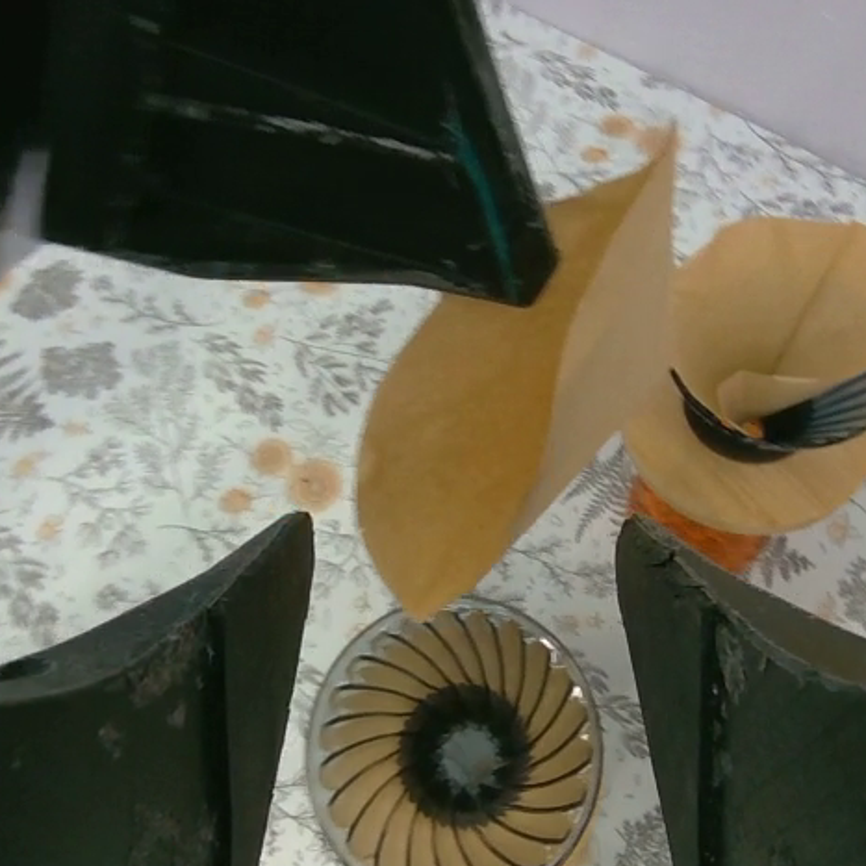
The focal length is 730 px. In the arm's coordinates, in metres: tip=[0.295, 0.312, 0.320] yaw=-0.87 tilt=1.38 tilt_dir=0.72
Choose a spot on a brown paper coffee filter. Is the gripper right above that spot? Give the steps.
Brown paper coffee filter: at (499, 399)
Spot straight below the gripper: (464, 541)
Offset right in the image ≈ 0.009 m
Offset up in the image ≈ 0.023 m
Image right, in the arm's axes = (cos(yaw), sin(yaw)) = (cos(-0.87), sin(-0.87)) = (0.645, -0.764)
Image up, in the arm's axes = (-sin(yaw), cos(yaw)) = (0.764, 0.645)
Move = offset right * image right + offset up * image up = 0.009 * (0.645, -0.764) + 0.023 * (0.764, 0.645) = (0.023, 0.008) m
Target = tip + move = (0.295, 0.312) + (0.023, 0.008) = (0.318, 0.320) m
Length of the move = sqrt(0.023^2 + 0.008^2) = 0.024 m
Lined up (within 0.02 m)? 0.024 >= 0.02, so no
